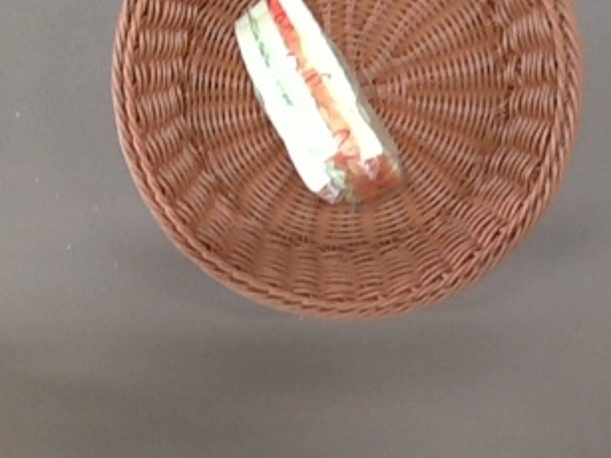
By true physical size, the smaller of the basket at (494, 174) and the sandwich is the sandwich.
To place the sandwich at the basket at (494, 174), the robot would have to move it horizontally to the right in the image.
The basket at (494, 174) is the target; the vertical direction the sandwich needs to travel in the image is down.
